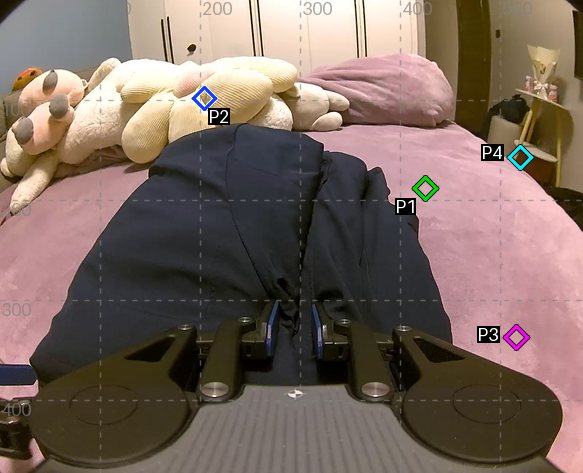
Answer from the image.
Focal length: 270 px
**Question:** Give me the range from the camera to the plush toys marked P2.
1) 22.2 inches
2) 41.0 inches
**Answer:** 1) 22.2 inches

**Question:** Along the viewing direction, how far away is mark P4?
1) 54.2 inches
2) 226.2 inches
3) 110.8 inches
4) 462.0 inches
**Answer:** 1) 54.2 inches

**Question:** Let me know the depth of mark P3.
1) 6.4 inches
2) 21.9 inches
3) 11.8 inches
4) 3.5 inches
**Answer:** 1) 6.4 inches

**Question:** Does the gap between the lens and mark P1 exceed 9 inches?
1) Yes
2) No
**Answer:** 1) Yes

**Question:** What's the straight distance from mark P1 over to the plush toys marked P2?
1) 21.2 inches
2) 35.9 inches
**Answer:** 1) 21.2 inches

